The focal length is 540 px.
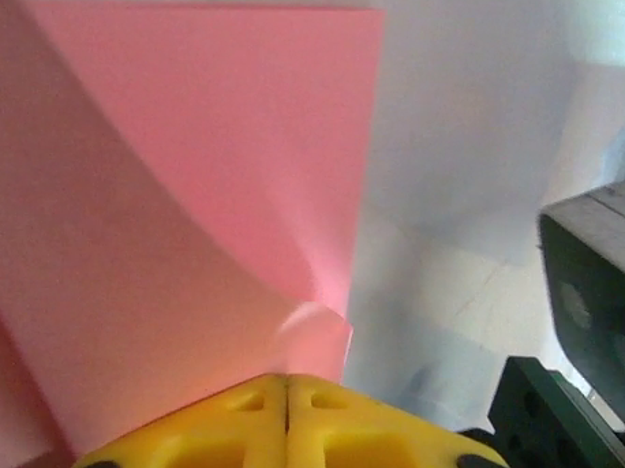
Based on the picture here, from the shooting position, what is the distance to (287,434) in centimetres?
7.2

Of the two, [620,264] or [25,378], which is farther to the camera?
[620,264]

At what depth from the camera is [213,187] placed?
0.076m

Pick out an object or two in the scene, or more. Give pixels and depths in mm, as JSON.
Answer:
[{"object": "paper", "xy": [197, 161], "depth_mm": 72}]

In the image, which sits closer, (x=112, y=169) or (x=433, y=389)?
(x=112, y=169)

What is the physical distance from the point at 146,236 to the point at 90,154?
0.047ft

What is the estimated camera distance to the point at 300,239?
0.097 m

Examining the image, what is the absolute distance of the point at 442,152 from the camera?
131 millimetres

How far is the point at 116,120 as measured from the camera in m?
0.060

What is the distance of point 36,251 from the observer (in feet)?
0.191

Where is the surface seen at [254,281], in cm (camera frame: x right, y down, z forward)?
(-1.0, 0.8, 9.1)

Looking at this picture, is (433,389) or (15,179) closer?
(15,179)

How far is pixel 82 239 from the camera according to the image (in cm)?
6.2

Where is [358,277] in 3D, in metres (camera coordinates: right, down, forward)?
(0.010, 0.009, 0.118)

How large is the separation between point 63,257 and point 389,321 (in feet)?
0.310

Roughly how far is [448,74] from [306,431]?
8.5cm

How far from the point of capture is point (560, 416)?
13.9 centimetres

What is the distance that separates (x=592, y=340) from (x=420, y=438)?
6.3 centimetres
